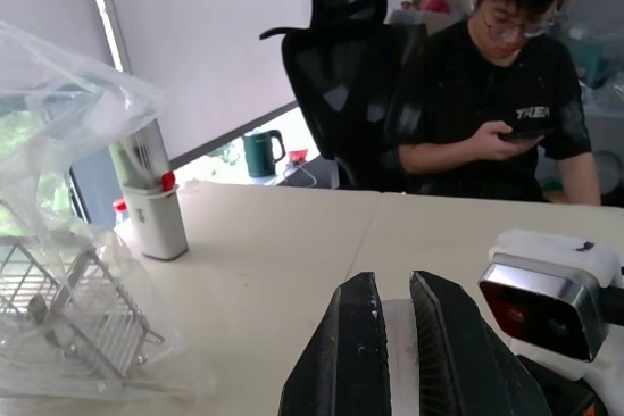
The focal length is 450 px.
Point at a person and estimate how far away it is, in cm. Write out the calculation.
Pixel: (498, 94)
Edges: (397, 92), (581, 92)
Apparent span = 581 - 397 = 184 px
True span ≈ 43.7 cm
Distance = focal length · true span / apparent span = 450 · 43.7 / 184 = 106.9 cm
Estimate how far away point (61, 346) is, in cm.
32.6
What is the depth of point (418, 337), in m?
0.087
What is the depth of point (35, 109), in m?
0.298
